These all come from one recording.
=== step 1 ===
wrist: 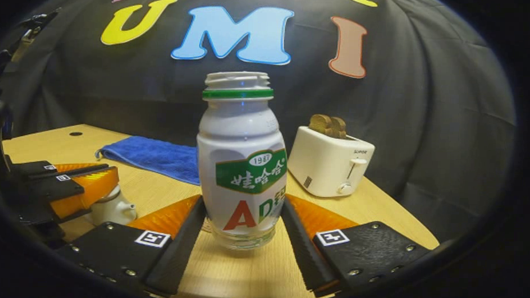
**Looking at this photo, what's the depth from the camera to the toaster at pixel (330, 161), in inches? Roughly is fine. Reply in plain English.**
Looks like 13 inches.

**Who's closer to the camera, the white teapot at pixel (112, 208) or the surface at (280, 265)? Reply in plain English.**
The white teapot at pixel (112, 208) sits closer.

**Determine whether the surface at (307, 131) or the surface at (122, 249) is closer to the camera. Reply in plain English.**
The surface at (122, 249) sits closer.

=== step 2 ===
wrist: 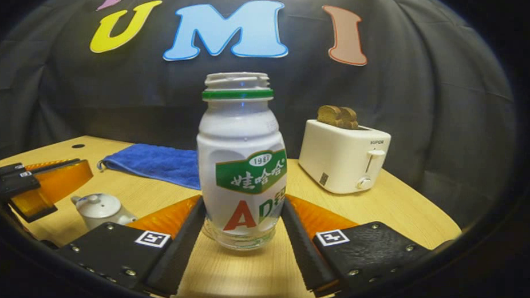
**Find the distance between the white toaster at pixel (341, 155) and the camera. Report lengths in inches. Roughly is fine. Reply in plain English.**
Roughly 12 inches.

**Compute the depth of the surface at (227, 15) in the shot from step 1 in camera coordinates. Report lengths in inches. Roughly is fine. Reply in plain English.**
Close to 17 inches.

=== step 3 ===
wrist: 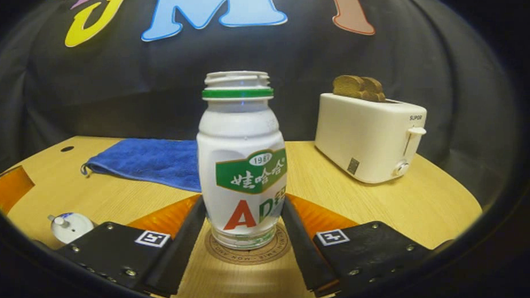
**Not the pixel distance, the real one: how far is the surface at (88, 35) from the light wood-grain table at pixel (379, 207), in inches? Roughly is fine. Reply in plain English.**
Around 34 inches, point to point.

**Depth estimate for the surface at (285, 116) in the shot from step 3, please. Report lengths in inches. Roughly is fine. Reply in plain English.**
It's about 18 inches away.

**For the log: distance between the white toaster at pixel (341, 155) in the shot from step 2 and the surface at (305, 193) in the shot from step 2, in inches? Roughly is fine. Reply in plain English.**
4 inches or so.

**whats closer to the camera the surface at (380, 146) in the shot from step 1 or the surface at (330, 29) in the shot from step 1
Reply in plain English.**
Should be the surface at (330, 29) in the shot from step 1.

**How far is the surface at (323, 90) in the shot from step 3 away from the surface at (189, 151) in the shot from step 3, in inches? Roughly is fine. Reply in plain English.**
It comes to 14 inches.

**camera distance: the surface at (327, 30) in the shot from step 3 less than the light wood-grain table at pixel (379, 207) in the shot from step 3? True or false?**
false

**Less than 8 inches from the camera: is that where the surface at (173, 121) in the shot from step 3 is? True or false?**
false

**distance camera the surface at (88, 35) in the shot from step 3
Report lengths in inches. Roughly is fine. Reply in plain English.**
Roughly 11 inches from the viewpoint.

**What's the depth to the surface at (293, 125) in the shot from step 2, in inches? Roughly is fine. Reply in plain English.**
Roughly 21 inches from the viewpoint.

